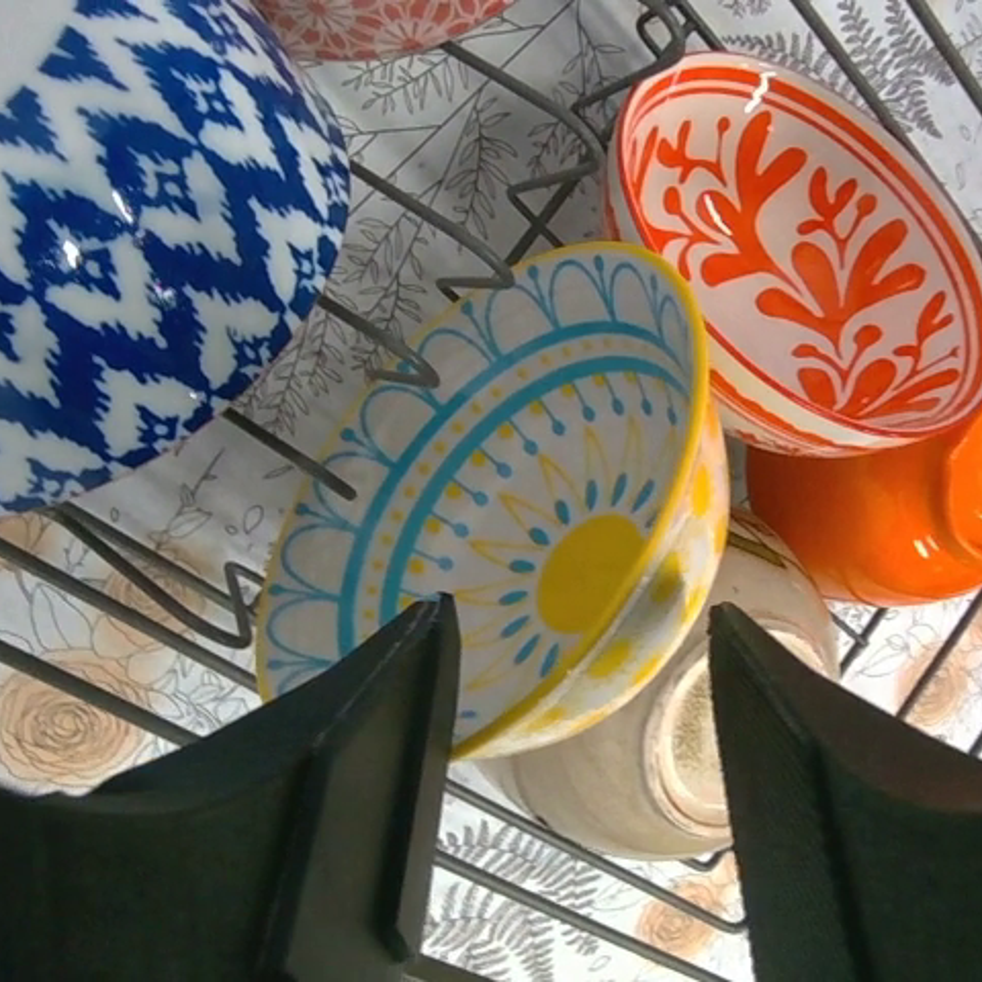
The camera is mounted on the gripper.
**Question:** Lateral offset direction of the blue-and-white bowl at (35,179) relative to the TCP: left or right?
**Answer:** Left for the blue-and-white bowl at (35,179).

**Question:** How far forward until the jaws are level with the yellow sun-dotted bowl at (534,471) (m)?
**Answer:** Around 0.054 meters to go.

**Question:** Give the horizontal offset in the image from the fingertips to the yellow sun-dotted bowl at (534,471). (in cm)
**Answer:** About 1.1 centimeters to the left, I think.

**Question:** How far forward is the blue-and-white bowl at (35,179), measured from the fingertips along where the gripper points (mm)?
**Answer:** Close to 24 millimeters.

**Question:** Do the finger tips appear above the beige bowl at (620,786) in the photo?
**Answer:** Yes.

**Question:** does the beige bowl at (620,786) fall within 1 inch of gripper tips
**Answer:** No.

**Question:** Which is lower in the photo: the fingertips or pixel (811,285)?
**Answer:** In the photo, the fingertips appear lower than pixel (811,285).

